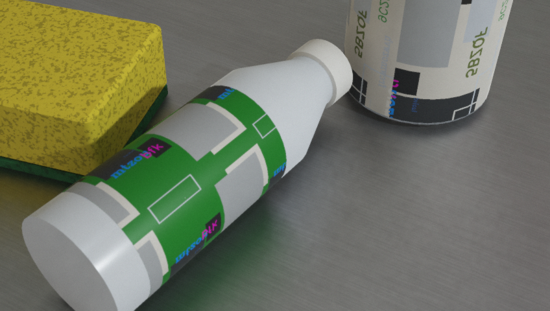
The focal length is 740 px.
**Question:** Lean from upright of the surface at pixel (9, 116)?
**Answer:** 0°

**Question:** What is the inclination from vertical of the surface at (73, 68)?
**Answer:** 90°

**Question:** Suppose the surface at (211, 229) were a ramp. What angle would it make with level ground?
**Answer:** 89°

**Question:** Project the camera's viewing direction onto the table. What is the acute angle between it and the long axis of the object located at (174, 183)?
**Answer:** 37°

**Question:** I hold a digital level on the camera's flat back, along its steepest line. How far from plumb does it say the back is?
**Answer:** 43°

